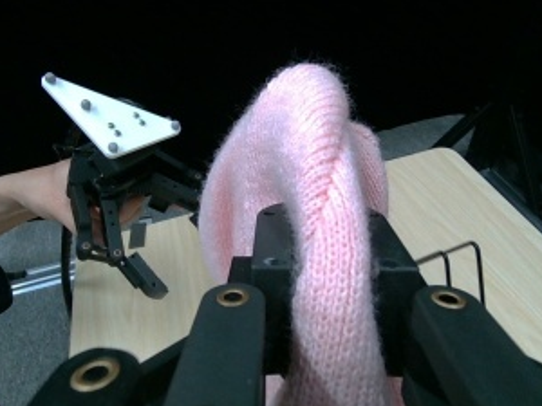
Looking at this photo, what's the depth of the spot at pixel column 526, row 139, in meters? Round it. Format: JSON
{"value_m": 1.42}
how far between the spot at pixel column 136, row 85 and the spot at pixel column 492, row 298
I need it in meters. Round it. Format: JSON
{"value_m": 1.02}
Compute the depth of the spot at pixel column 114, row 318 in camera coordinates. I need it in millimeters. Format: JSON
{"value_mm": 468}
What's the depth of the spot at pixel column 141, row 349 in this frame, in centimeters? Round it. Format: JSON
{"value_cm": 44}
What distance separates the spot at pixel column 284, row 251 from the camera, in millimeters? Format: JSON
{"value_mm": 85}
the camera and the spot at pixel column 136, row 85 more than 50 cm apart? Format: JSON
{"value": true}
